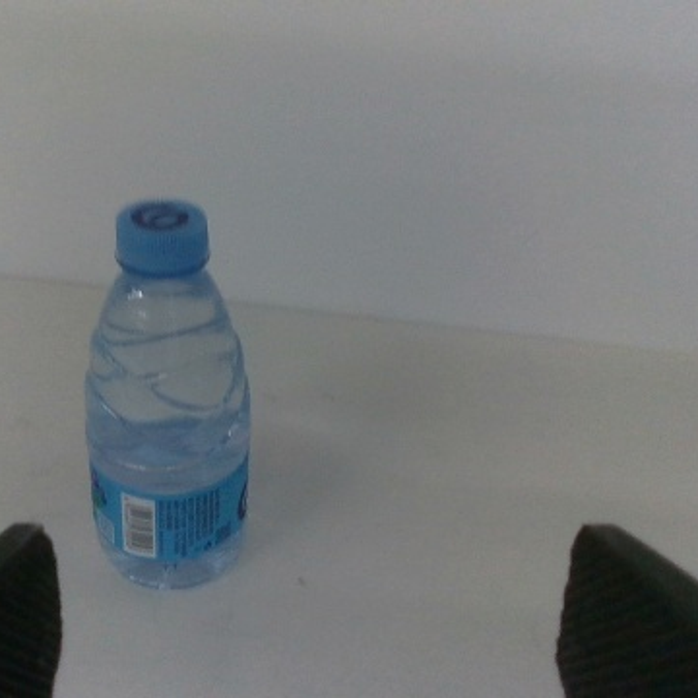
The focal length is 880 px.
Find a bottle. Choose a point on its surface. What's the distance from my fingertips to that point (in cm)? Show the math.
Where the fingertips would meet: pixel (318, 581), depth ≈ 11.9 cm
Bottle: pixel (167, 431), depth ≈ 32.0 cm
Ahead = object depth - fingertip depth = 32.0 - 11.9 = 20.1 cm
Right of the fingertips ≈ -4.4 cm
Down from the fingertips ≈ -0.1 cm
Total distance = √(ahead² + right² + down²) = √(20.1² + (-4.4)² + (-0.1)²) = 20.6 cm
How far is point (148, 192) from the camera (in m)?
0.54
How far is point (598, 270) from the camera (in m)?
0.52
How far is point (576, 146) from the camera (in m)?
0.49
